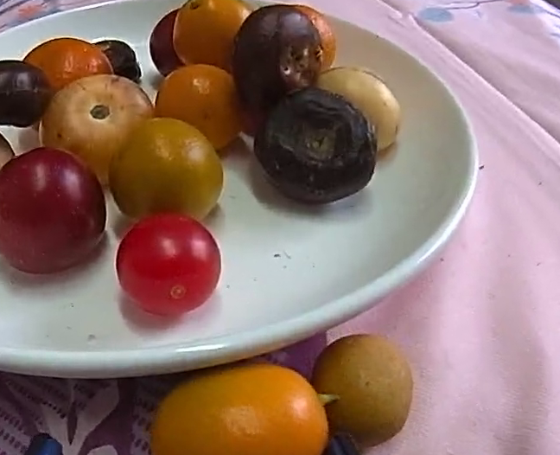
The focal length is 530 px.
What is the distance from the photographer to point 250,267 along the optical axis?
0.17 m

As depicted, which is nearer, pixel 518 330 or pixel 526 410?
pixel 526 410

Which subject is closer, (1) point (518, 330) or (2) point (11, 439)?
(2) point (11, 439)

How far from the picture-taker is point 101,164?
0.576 feet

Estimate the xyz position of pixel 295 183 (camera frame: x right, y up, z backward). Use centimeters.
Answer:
(0.5, 1.5, -18.3)

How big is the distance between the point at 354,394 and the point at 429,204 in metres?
0.08

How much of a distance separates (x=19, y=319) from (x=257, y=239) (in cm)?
8.1

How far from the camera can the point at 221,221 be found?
185mm

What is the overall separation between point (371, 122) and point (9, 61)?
12.9cm

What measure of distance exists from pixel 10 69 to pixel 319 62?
113 millimetres

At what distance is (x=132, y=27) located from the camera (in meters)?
0.29

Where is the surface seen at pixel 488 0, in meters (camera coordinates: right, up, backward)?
(0.193, 0.208, -0.426)

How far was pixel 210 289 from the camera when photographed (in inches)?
5.65

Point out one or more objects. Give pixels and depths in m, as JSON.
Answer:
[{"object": "orange fruit", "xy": [238, 438], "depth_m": 0.101}, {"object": "red cherry tomato", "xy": [168, 263], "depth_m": 0.136}, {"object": "worktop", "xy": [543, 436], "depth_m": 0.135}, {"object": "small tan fruit", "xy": [361, 386], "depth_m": 0.122}]

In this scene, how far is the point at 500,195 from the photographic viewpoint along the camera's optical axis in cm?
22.1

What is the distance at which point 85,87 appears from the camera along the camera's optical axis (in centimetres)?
18.2

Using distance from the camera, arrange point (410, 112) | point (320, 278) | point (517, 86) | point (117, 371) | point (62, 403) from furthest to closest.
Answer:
point (517, 86) > point (410, 112) > point (320, 278) > point (62, 403) > point (117, 371)

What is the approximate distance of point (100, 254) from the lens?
16.8cm
